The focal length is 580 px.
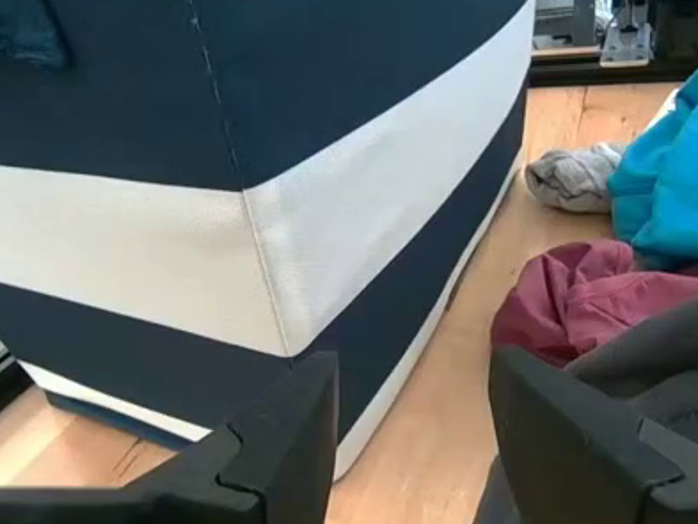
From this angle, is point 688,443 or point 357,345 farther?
point 357,345

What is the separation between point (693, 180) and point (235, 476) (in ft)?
1.062

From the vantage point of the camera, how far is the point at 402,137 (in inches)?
9.31

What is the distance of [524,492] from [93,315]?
0.209 metres

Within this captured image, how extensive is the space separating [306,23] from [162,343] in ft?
0.455

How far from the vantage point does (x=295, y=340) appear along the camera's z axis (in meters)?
0.200

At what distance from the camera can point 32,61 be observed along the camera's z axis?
161 millimetres

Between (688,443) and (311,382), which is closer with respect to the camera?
(688,443)

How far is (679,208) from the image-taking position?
306 mm

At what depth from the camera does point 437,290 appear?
323mm

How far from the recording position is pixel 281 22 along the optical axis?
6.07 inches

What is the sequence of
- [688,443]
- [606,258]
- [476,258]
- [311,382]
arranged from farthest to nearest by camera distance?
[476,258] → [606,258] → [311,382] → [688,443]

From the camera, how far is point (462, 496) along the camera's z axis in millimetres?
240

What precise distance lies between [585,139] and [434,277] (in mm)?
296

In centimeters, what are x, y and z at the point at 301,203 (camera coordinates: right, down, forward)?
(-1.5, -1.8, 18.2)

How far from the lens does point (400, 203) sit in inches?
9.84

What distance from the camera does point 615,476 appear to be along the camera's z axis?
0.202 ft

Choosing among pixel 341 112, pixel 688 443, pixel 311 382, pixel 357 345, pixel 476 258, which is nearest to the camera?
pixel 688 443

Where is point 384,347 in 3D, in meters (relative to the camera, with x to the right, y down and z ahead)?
(0.017, 0.040, 0.267)

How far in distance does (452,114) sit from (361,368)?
12.9cm

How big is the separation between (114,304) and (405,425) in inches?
5.68

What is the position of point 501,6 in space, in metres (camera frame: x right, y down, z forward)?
(0.082, -0.137, 0.306)
